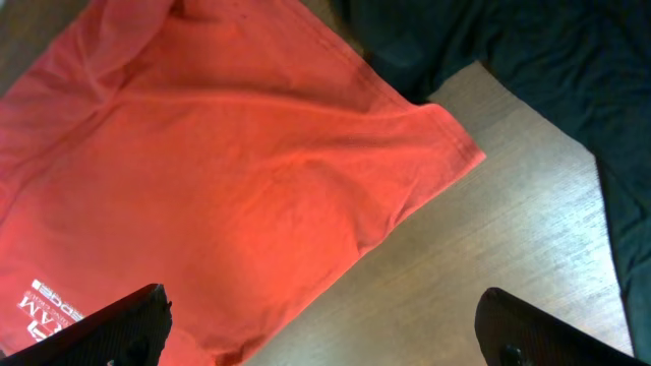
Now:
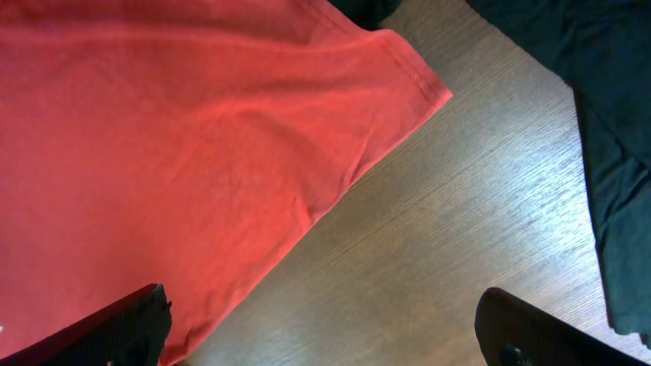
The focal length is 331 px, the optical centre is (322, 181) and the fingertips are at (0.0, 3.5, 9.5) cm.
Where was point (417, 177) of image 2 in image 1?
[454, 222]
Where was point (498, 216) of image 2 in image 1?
[527, 260]
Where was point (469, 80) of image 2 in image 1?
[501, 144]
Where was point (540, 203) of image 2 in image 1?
[566, 252]
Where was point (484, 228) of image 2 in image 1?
[513, 270]
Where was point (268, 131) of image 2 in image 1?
[328, 177]
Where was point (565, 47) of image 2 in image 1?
[585, 121]
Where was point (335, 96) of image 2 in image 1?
[385, 152]
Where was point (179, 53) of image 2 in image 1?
[262, 114]
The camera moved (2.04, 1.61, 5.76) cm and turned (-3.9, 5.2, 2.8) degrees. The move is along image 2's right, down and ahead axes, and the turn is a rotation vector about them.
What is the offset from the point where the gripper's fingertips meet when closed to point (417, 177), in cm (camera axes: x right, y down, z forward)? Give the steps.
In image 1: (454, 222)
Lens distortion: small
Corrected for the turn = (454, 222) rotated by (3.9, -5.2, -2.8) degrees = (421, 193)
Parallax in y = 193 - 177 = 16 px
Pixels from centre = 193 - 181 = 12 px
Depth = (focal length * move down - pixels from centre * move ahead) / parallax = (331 * 1.61 - 12 * 5.76) / 16 = (532.91 - 69.12) / 16 = 463.79 / 16 = 29.0 cm
Right of the camera = (x - centre x) * depth / focal length = (417 - 322) * 29.0 / 331 = 8.3 cm
Down from the camera = (y - centre y) * depth / focal length = (177 - 181) * 29.0 / 331 = -0.4 cm
From the fingertips = (right, down, depth) - fingertips = (8.3, -0.4, 29.0) - (0.0, 3.5, 9.5) = (8.3, -3.9, 19.5) cm
Would closing now pinch that exact spot? no
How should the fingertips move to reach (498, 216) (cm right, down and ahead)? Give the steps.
In image 1: (527, 260)
Lens distortion: small, but there's too little parallax to triangulate reliably
Depth by eye ~ 28.7 cm
Right of the camera = (x - centre x) * depth / focal length = (498 - 322) * 28.7 / 331 = 15.3 cm
Down from the camera = (y - centre y) * depth / focal length = (216 - 181) * 28.7 / 331 = 3.0 cm
From the fingertips = (right, down, depth) - fingertips = (15.3, 3.0, 28.7) - (0.0, 3.5, 9.5) = (15.3, -0.5, 19.2) cm
Would closing now pinch that exact spot? no
